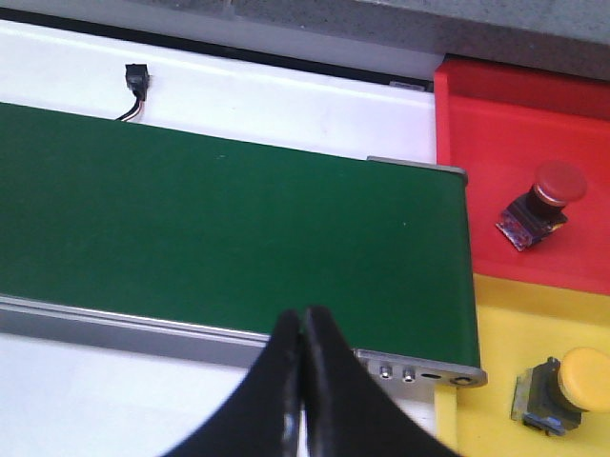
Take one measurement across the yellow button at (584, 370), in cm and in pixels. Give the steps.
Real size ~ 3.5 cm
Edge pixels: (584, 347), (584, 408)
Apparent size = 408 - 347 = 61 px
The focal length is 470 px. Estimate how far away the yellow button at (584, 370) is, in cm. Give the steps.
Depth = focal length * real size / apparent size = 470 * 3.5 / 61 = 27.0 cm
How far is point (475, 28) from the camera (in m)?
0.439
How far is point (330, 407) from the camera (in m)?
0.072
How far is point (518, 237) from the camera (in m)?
0.399
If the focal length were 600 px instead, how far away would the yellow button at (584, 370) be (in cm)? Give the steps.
Depth = focal length * real size / apparent size = 600 * 3.5 / 61 = 34.4 cm
